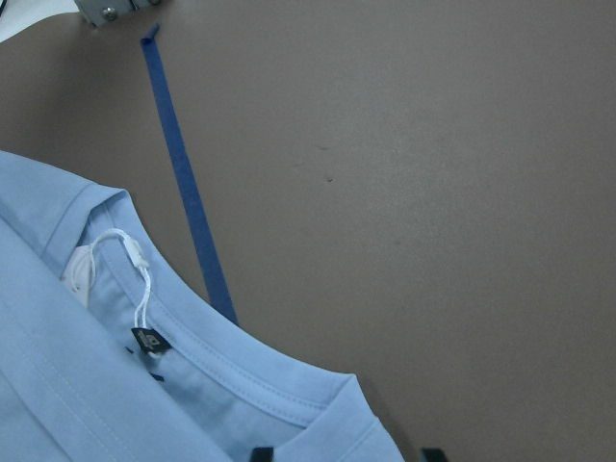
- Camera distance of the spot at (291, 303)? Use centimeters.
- 21.2 cm or so.
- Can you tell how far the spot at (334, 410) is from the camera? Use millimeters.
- Around 186 mm.
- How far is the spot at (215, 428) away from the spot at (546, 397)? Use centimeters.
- 13.9 cm or so.
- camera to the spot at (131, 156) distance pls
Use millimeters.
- Looks like 266 mm.
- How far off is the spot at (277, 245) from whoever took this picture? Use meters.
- The depth is 0.227 m.
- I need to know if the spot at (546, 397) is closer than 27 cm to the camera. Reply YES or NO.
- YES
